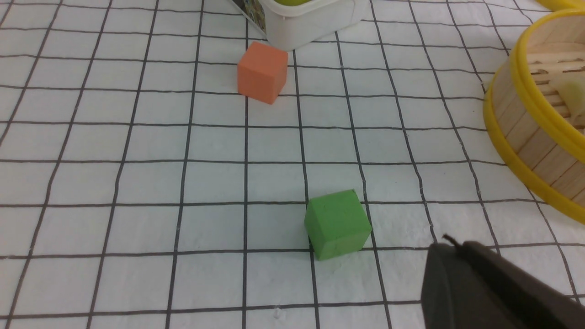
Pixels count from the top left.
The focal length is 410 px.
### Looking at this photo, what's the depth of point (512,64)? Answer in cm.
36.0 cm

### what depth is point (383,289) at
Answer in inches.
11.5 in

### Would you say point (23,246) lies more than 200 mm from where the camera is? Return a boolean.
true

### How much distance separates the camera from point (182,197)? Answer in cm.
31.6 cm

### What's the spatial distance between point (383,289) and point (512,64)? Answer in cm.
22.7 cm

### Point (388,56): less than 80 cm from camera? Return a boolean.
true

